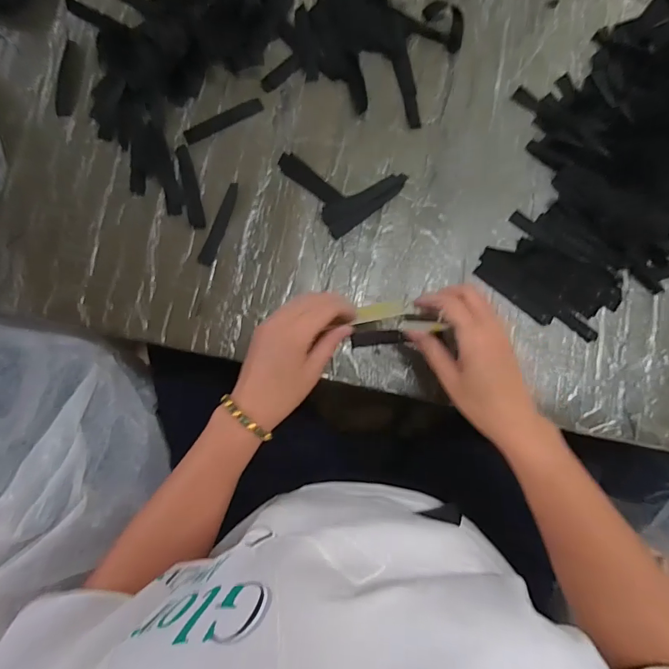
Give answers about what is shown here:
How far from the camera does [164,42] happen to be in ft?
1.405

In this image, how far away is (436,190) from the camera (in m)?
0.440

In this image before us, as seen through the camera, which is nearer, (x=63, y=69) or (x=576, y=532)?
(x=576, y=532)

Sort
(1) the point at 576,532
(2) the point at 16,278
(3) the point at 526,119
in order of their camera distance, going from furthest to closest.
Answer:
(3) the point at 526,119, (2) the point at 16,278, (1) the point at 576,532

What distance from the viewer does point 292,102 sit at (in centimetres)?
44.7

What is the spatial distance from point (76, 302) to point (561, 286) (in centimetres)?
49.3

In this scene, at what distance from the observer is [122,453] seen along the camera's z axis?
1.362ft

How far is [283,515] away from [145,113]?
0.431m

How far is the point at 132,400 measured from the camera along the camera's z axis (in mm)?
449

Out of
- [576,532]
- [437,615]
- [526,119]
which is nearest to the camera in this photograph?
[437,615]

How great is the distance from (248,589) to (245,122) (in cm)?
43.1

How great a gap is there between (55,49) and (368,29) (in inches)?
13.67

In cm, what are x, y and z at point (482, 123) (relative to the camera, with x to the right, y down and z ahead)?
(16.3, -23.3, 45.1)

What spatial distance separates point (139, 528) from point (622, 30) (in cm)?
70.9

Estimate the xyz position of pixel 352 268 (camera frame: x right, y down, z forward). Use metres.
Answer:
(0.019, -0.070, 0.427)

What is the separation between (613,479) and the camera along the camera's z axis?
0.521 meters

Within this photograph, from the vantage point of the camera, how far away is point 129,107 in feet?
1.426

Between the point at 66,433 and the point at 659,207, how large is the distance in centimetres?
63.8

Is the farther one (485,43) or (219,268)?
(485,43)

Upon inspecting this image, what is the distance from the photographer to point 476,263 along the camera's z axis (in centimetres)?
42.8

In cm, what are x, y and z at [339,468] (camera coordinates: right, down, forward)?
(1.0, 25.8, 79.4)

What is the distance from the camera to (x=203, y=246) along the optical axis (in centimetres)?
42.2

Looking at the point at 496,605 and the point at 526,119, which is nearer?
the point at 496,605
